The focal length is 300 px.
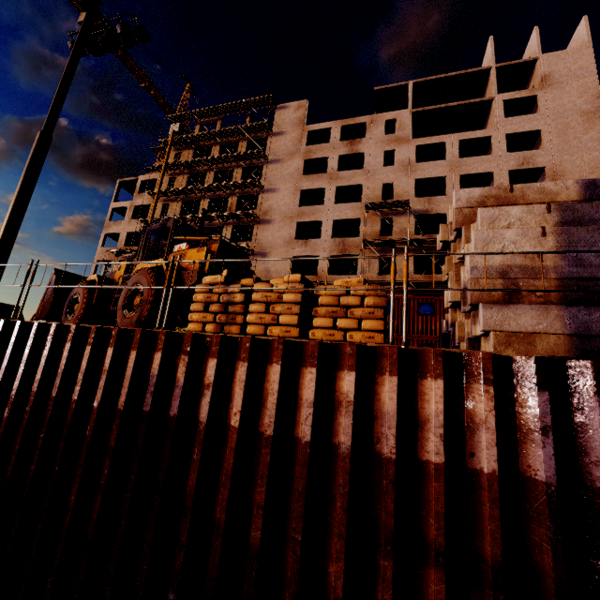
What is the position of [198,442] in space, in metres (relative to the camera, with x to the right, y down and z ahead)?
(-1.39, 1.96, 4.11)

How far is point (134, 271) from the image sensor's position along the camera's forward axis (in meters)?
8.86

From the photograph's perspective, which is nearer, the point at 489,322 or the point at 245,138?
the point at 489,322

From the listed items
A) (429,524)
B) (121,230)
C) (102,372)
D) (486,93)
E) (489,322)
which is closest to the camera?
(429,524)

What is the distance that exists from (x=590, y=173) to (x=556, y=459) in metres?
33.7

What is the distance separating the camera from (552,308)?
3865 mm

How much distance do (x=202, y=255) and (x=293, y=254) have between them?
24.0 meters

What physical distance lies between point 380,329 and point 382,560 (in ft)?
9.36

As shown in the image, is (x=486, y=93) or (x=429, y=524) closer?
(x=429, y=524)

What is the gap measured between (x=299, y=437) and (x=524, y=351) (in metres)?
3.10

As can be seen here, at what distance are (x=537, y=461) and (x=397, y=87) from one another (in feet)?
135

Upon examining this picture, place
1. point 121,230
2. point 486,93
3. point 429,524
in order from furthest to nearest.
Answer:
point 121,230
point 486,93
point 429,524

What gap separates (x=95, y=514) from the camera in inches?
169

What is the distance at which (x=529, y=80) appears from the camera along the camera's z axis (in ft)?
104

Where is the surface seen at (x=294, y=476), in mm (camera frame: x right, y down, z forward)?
(-63, 2174, 3691)

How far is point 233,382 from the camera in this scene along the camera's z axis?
14.2 ft

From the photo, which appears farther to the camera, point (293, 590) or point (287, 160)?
point (287, 160)

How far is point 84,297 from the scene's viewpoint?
32.7ft

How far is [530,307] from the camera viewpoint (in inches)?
155

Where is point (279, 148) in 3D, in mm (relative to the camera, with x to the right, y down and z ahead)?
(-2433, -18279, 36219)

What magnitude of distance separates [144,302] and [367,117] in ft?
115

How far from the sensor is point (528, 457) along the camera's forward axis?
3.10 meters

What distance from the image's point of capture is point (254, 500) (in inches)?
148
